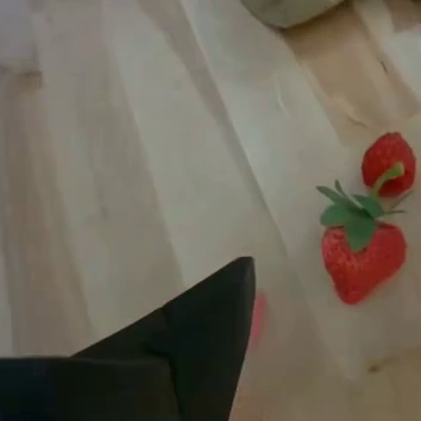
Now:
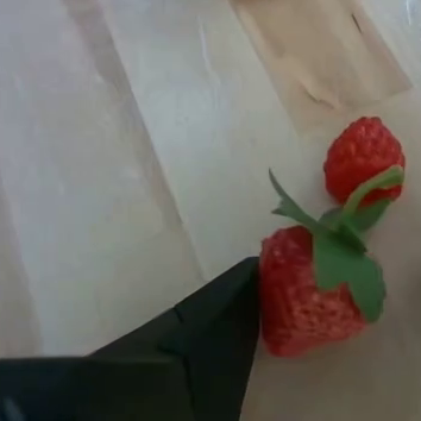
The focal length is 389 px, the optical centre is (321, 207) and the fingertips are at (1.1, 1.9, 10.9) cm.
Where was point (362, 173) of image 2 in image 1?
[385, 168]
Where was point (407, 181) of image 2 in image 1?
[420, 175]
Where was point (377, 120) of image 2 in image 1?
[397, 134]
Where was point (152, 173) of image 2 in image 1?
[247, 176]
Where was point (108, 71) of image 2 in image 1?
[214, 108]
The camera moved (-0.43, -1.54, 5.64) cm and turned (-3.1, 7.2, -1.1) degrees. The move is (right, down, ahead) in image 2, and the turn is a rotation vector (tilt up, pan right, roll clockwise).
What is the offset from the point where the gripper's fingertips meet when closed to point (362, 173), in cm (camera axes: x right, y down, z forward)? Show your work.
In image 1: (385, 168)
Lens distortion: small
Without the rotation = (385, 168) rotated by (3.1, -7.2, 1.1) degrees = (337, 148)
Disparity in x = 337 − 362 = -25 px
Pixels from centre = 337 − 321 = 16 px
Depth = (focal length × move right − pixels from centre × move ahead) ÷ disparity = (389 × (-0.43) − 16 × 5.64) ÷ (-25) = (-167.27 − 90.24) ÷ (-25) = -257.51 ÷ (-25) = 10.3 cm
Right of the camera = (x − centre x) × depth ÷ focal length = (362 − 321) × 10.3 ÷ 389 = 1.1 cm
Down from the camera = (y − centre y) × depth ÷ focal length = (173 − 207) × 10.3 ÷ 389 = -0.9 cm
From the fingertips = (right, down, depth) − fingertips = (1.1, -0.9, 10.3) − (1.1, 1.9, 10.9) = (0.0, -2.8, -0.6) cm
Between the fingers? no
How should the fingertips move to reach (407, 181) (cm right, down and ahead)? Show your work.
In image 1: (420, 175)
Lens distortion: small
Without the rotation = (420, 175) rotated by (3.1, -7.2, 1.1) degrees = (370, 156)
Disparity in x = 370 − 407 = -37 px
Pixels from centre = 370 − 321 = 49 px
Depth = (focal length × move right − pixels from centre × move ahead) ÷ disparity = (389 × (-0.43) − 49 × 5.64) ÷ (-37) = (-167.27 − 276.36) ÷ (-37) = -443.63 ÷ (-37) = 12.0 cm
Right of the camera = (x − centre x) × depth ÷ focal length = (407 − 321) × 12.0 ÷ 389 = 2.7 cm
Down from the camera = (y − centre y) × depth ÷ focal length = (181 − 207) × 12.0 ÷ 389 = -0.8 cm
From the fingertips = (right, down, depth) − fingertips = (2.7, -0.8, 12.0) − (1.1, 1.9, 10.9) = (1.6, -2.7, 1.1) cm
Between the fingers? no
